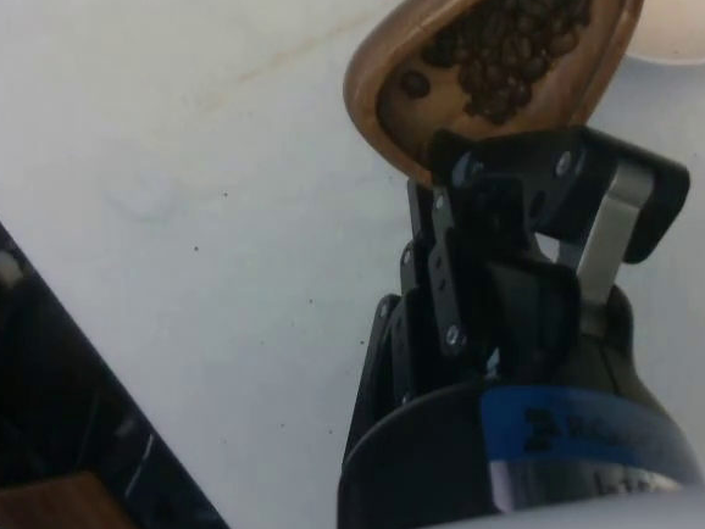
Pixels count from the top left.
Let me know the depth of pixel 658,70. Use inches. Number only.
15.2

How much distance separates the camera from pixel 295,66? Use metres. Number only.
0.462

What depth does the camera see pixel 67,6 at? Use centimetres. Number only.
50.3

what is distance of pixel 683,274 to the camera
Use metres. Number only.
0.431

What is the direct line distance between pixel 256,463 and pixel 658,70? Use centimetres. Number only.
46.0

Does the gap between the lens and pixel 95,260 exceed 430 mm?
yep

